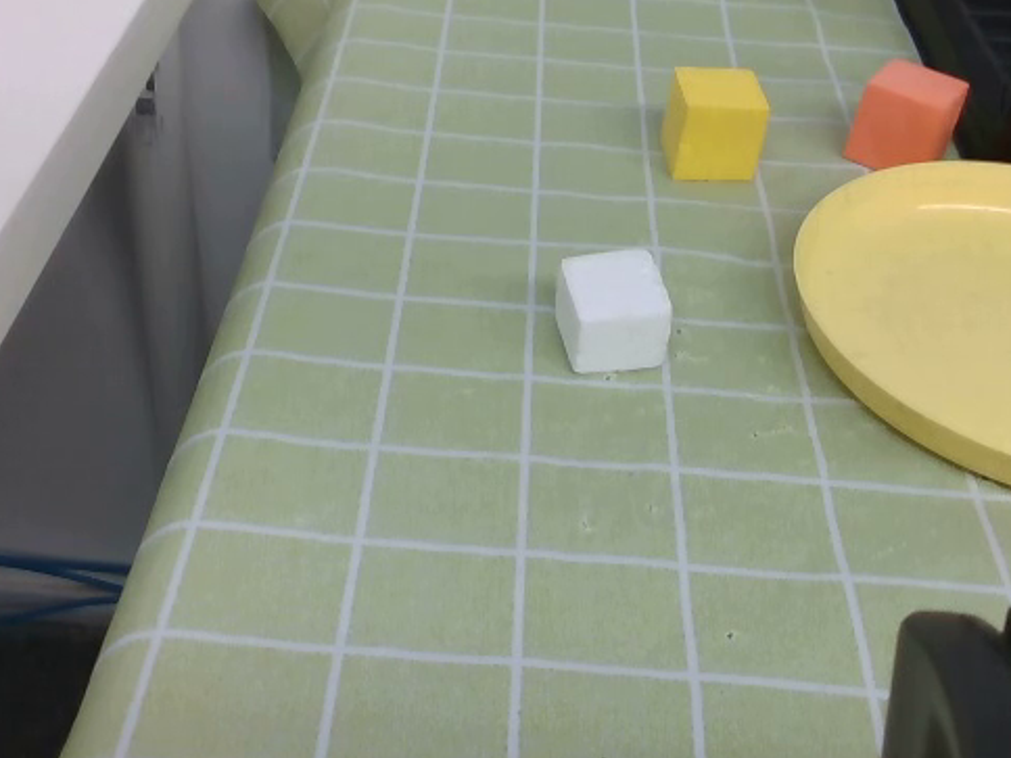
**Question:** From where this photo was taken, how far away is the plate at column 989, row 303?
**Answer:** about 49.6cm

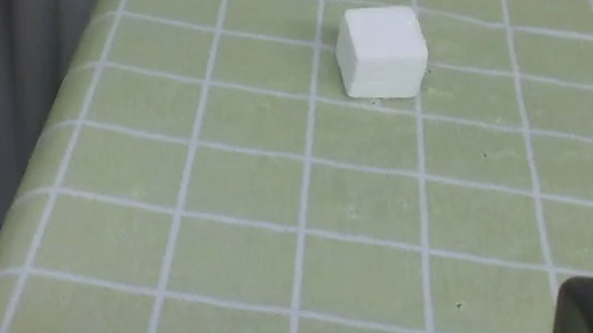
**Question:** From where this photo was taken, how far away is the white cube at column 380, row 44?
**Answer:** about 44.4cm

